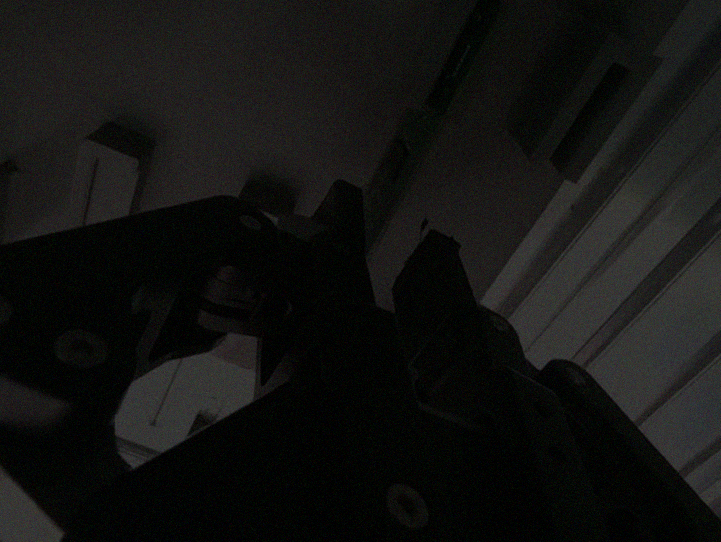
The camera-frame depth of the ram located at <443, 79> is 14.0cm.
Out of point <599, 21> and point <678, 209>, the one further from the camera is point <678, 209>.
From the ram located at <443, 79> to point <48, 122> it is 11.9cm.
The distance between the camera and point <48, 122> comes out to 16.5cm.
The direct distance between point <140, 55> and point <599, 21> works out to 12.6cm.
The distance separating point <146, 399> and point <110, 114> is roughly 12.9cm.
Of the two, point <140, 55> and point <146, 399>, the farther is point <146, 399>.
